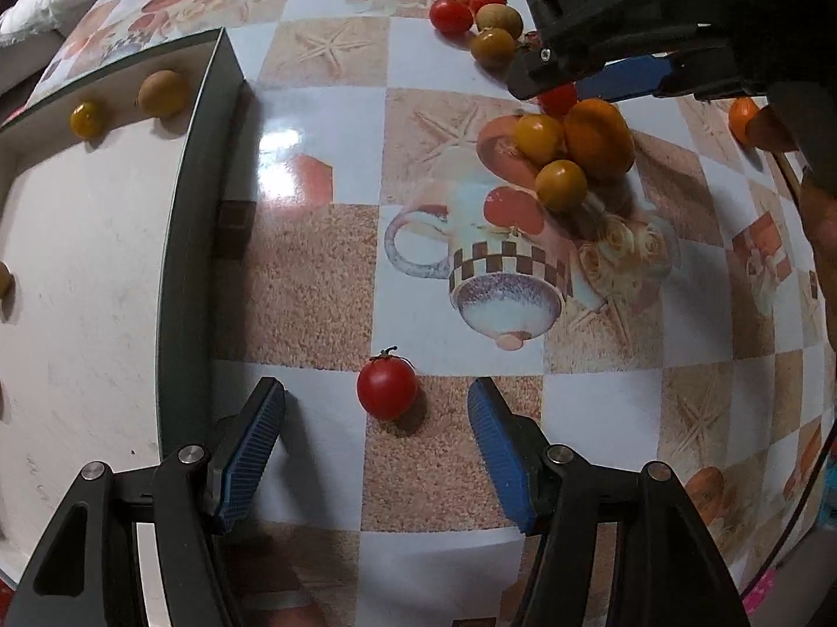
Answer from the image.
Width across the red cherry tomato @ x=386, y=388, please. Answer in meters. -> 0.021
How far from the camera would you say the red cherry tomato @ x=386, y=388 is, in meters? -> 0.108
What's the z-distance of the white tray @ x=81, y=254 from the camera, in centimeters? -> 13.0
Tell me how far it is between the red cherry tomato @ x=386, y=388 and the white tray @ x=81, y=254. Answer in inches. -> 6.1
